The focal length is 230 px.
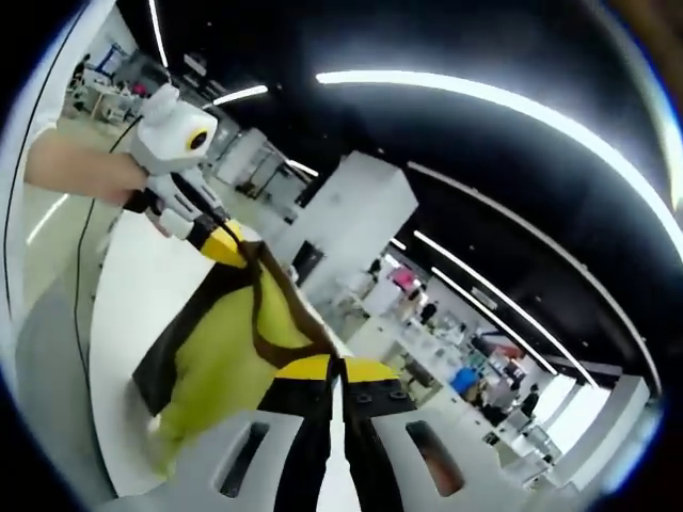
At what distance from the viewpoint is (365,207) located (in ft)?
10.234

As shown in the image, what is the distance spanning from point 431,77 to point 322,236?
2520 mm

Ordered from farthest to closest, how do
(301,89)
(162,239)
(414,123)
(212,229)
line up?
(301,89) → (414,123) → (162,239) → (212,229)

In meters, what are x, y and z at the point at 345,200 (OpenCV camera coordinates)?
(0.117, -0.854, 3.334)

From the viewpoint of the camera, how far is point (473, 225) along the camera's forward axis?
10.562ft

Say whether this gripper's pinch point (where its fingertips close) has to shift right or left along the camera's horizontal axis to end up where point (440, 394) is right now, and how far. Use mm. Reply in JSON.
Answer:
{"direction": "right", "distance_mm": 1042}

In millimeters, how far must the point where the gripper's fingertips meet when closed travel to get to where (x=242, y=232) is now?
170

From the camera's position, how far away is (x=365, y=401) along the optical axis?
6.8 centimetres

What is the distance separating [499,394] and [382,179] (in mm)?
4483

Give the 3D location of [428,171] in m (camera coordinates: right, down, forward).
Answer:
(1.276, -1.201, 2.838)

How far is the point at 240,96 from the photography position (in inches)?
164.66

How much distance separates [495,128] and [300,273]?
286.2 cm

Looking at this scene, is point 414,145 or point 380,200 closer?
point 414,145

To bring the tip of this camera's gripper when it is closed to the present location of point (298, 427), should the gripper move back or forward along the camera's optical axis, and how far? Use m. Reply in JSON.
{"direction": "back", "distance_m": 0.075}

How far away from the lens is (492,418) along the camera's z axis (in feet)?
4.918

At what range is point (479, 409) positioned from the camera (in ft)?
5.357

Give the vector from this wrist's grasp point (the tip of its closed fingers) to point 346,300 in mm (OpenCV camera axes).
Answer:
(126, 623, 3359)

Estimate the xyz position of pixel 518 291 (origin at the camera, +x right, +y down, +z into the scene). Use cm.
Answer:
(369.4, 71.7, 350.6)

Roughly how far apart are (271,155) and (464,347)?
7729mm

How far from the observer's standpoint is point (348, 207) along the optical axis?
3.251 m

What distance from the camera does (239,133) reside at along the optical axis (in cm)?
524.9

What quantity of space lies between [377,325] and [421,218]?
293.9 cm

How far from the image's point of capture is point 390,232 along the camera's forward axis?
368.3 cm

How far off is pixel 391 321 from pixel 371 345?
0.567 metres

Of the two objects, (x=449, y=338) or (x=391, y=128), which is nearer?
(x=391, y=128)

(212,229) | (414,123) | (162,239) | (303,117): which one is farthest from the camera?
(303,117)

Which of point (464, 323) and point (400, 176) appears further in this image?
point (464, 323)
